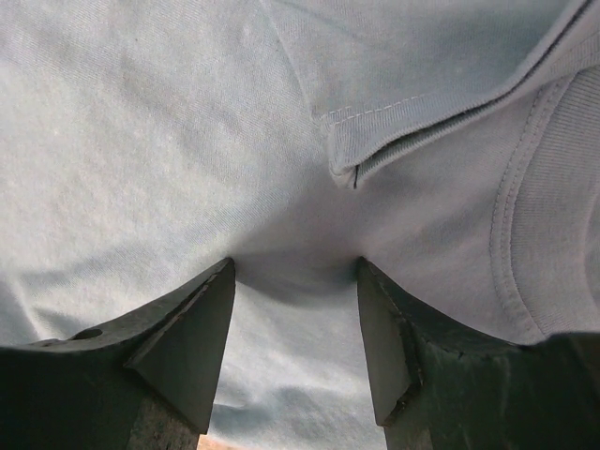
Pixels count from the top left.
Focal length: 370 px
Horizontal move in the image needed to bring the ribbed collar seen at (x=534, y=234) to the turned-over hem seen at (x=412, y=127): left.
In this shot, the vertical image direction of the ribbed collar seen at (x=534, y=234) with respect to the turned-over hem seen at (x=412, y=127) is down.
